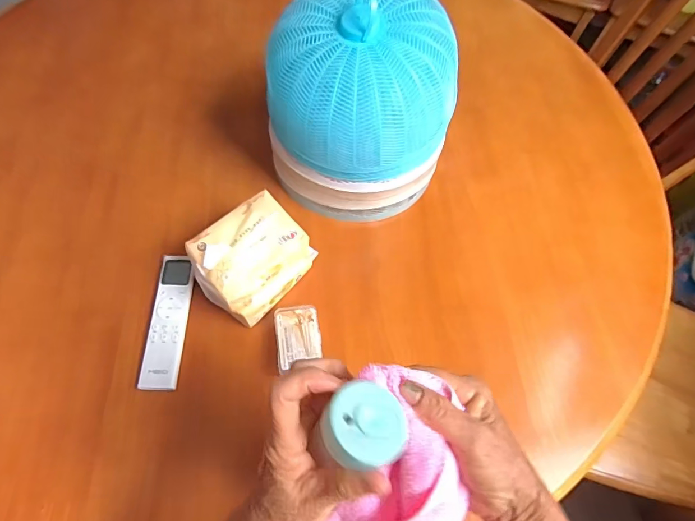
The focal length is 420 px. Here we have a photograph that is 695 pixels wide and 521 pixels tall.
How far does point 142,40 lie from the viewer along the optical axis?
71.9 centimetres

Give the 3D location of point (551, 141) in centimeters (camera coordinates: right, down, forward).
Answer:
(32.3, -19.0, 70.9)

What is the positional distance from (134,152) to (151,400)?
378 mm

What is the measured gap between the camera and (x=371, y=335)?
544 millimetres

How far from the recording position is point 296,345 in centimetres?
49.9

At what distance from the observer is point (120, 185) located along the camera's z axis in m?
0.600

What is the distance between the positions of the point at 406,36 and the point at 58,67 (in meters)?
0.613

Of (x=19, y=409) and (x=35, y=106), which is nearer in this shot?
(x=19, y=409)

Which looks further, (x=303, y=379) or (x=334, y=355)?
(x=334, y=355)

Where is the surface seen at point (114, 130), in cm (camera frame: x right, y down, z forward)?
(-36.8, -20.3, 63.5)

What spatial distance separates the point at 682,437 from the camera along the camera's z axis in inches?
31.98

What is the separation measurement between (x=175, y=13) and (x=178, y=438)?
73.0 cm

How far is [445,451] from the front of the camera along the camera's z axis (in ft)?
0.884

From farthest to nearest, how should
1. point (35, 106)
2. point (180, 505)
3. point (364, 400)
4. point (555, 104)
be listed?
point (555, 104) → point (35, 106) → point (180, 505) → point (364, 400)

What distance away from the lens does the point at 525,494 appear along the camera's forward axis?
0.273m

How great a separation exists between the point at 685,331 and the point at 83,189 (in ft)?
3.867

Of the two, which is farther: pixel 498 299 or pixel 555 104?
pixel 555 104

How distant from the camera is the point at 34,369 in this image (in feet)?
1.577

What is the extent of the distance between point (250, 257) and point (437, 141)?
27.5 cm

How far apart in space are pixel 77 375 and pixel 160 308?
12.3cm

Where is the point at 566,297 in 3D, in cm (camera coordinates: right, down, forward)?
(28.7, 5.0, 58.7)

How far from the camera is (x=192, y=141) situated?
25.53 inches

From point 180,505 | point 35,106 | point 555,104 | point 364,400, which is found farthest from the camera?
point 555,104
